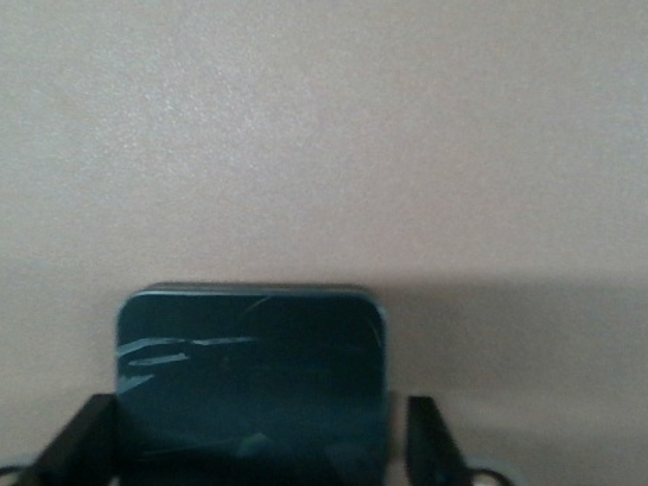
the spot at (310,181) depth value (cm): 15
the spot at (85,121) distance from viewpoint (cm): 15
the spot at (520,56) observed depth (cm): 15
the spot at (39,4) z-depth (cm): 15
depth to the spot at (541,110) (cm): 15
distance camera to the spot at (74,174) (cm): 15
